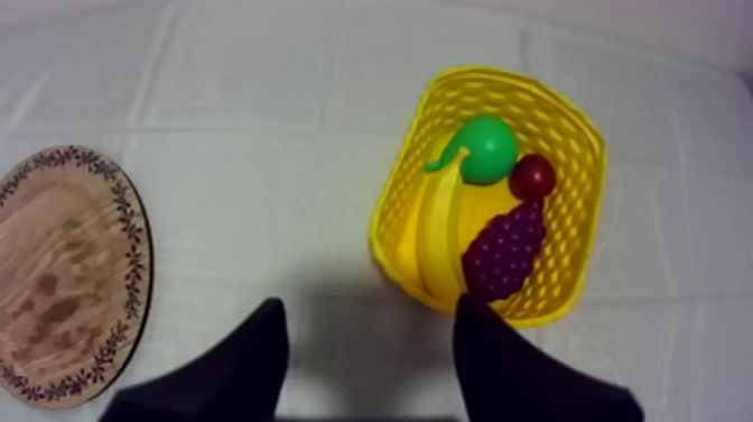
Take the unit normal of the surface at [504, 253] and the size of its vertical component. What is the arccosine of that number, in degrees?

13

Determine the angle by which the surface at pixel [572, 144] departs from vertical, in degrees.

11

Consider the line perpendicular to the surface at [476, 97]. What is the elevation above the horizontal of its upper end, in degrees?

8

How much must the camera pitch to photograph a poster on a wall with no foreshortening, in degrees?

73

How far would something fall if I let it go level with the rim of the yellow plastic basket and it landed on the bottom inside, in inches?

4.1

